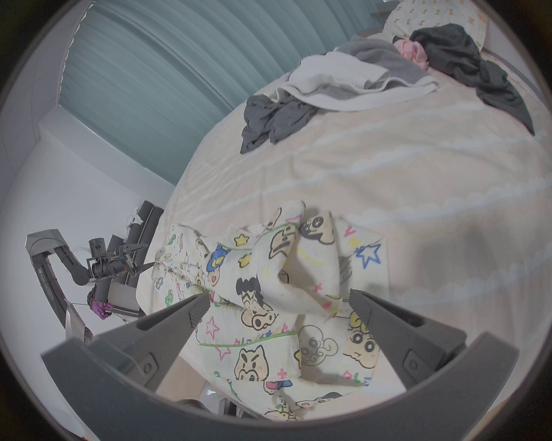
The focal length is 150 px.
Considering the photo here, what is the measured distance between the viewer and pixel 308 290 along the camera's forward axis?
0.111 m

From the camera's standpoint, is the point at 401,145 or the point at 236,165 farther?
the point at 236,165

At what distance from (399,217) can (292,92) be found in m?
0.315

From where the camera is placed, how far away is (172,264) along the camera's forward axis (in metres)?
0.315

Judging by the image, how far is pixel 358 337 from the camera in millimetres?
96

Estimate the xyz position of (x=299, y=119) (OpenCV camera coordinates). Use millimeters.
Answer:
(50, -213, 274)

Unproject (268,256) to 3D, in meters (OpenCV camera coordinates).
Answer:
(-0.006, 0.030, 0.125)

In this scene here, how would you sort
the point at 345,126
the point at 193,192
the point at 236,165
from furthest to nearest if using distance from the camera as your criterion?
1. the point at 193,192
2. the point at 236,165
3. the point at 345,126

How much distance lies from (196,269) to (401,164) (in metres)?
0.346

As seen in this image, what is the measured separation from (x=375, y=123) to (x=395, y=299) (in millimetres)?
235

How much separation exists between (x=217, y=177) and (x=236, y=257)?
352 millimetres

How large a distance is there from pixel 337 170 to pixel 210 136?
115.8cm

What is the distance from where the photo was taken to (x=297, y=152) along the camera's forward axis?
0.829ft

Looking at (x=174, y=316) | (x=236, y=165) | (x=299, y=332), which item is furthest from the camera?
(x=236, y=165)

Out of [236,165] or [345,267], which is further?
[236,165]

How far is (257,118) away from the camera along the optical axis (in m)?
0.318

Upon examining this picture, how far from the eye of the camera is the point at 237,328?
145 mm

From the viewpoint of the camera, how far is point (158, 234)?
0.666m

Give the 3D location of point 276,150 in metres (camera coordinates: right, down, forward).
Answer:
(0.002, -0.150, 0.300)

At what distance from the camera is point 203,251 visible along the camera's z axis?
26.5 centimetres

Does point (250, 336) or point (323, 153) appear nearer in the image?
point (250, 336)

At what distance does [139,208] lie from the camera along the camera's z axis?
5.503 ft

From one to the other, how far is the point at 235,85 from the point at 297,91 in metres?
1.263
